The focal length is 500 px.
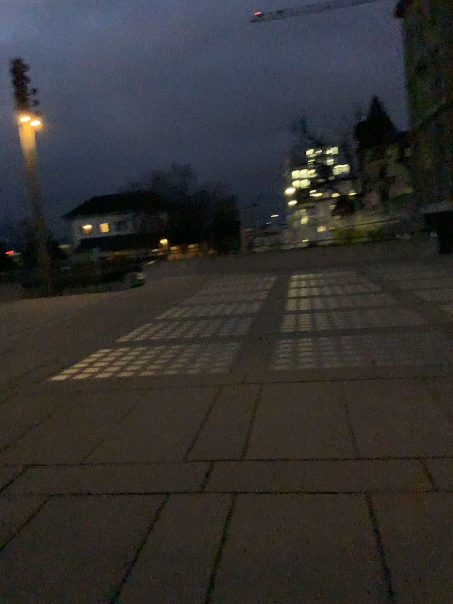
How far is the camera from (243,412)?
4.15 metres

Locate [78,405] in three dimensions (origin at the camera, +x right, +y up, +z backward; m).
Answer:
(-1.38, -1.03, -4.69)

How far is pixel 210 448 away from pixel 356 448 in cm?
99

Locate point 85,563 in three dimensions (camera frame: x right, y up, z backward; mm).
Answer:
(-657, -1256, -2354)

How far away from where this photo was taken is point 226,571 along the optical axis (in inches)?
87.4

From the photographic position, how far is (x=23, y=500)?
300cm

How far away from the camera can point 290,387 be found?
472 cm

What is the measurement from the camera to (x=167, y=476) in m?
3.14

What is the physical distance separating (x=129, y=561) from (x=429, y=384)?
3101mm

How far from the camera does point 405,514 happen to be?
2527 millimetres

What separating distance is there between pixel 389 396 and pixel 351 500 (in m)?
1.69

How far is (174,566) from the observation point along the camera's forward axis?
228 cm

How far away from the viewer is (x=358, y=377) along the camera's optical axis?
482cm

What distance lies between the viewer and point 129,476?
3186mm

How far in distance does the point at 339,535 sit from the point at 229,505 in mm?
632

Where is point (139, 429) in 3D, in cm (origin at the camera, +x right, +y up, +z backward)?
(-68, -106, -399)
